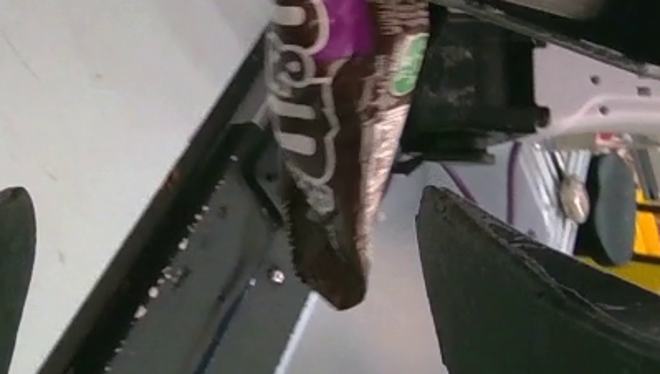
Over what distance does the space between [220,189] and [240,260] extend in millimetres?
48

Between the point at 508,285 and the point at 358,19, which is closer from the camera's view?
the point at 508,285

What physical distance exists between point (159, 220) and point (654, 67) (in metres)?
0.28

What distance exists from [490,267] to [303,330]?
1.319ft

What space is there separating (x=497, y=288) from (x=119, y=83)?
0.980 ft

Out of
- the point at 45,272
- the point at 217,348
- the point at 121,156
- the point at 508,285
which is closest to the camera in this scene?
the point at 508,285

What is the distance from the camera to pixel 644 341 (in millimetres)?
77

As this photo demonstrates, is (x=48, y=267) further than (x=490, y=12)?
Yes

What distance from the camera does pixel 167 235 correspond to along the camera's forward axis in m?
0.40

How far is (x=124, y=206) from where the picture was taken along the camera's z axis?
370mm

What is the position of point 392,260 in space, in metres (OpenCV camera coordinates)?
(0.049, 0.060, 0.613)

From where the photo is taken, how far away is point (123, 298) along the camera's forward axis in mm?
372

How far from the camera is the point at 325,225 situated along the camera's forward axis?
0.17 meters

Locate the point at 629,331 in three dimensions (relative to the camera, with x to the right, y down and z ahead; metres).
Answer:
(0.031, 0.015, 0.081)

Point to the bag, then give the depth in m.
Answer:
(334, 113), 0.161 m

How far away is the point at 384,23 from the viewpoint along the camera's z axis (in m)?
0.16

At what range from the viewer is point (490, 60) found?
425 millimetres

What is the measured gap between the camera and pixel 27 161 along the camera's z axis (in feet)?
1.05
